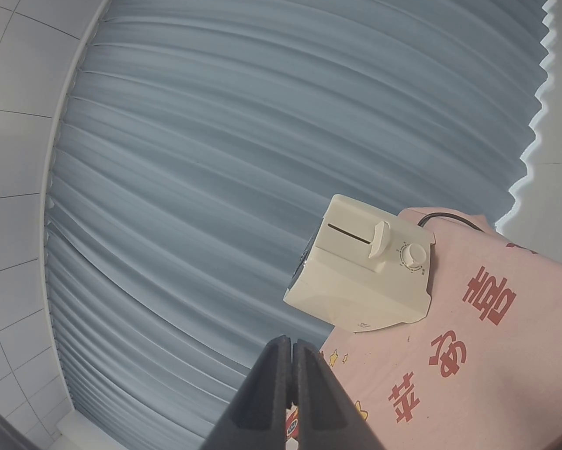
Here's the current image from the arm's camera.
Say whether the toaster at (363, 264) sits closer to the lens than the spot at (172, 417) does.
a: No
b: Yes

b

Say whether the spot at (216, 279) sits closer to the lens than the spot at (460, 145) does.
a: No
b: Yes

a

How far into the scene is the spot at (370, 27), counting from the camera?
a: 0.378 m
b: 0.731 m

b

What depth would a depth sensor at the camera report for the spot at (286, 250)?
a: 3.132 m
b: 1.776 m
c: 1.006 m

c

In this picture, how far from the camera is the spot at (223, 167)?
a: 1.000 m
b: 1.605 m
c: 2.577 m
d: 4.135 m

a

